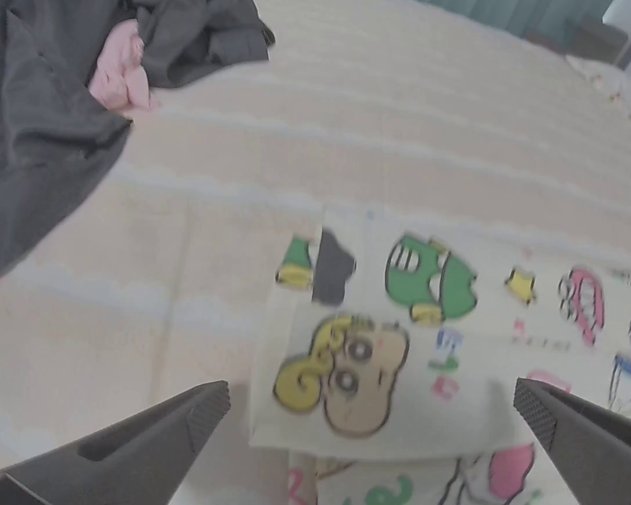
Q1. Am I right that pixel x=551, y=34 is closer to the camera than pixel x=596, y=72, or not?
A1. No.

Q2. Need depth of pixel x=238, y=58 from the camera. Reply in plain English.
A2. 0.279 m from the camera.

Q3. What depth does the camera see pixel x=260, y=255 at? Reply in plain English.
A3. Its depth is about 0.152 m.

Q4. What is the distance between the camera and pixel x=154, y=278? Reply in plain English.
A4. About 0.138 m.

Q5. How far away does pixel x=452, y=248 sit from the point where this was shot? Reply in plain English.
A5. It's 0.147 m away.

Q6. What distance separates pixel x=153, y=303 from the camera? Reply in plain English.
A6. Maybe 0.131 m.

